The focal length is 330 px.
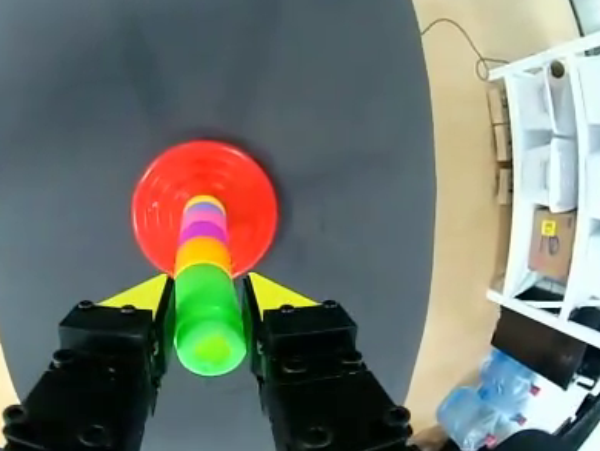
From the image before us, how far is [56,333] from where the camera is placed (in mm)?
355

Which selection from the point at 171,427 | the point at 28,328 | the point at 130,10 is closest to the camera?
the point at 130,10

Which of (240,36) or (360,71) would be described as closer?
(240,36)

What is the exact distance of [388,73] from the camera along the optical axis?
40.9 cm

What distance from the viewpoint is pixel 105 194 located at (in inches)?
13.47

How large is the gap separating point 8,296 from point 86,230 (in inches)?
7.28

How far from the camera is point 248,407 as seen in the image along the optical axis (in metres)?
0.452

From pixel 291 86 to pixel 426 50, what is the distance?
1.169 m

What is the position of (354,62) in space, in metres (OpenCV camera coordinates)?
(0.082, -0.211, 0.394)

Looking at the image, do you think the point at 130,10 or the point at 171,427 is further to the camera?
the point at 171,427

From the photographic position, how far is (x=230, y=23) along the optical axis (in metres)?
0.342

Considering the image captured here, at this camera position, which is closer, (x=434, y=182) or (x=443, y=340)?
(x=434, y=182)

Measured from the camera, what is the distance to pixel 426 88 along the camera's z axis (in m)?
0.430

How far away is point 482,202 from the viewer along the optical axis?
1412mm

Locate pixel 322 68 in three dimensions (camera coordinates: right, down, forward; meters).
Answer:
(0.036, -0.197, 0.384)

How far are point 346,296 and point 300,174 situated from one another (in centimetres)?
18.3

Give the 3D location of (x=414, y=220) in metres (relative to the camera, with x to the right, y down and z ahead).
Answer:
(0.169, -0.001, 0.460)

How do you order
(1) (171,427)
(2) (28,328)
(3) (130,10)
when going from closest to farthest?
1. (3) (130,10)
2. (2) (28,328)
3. (1) (171,427)

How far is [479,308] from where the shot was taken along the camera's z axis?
154.6 centimetres

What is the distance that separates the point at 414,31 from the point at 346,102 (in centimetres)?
17.3

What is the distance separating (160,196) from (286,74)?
0.214 metres

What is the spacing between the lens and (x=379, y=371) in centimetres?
49.8

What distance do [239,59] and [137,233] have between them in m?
0.244
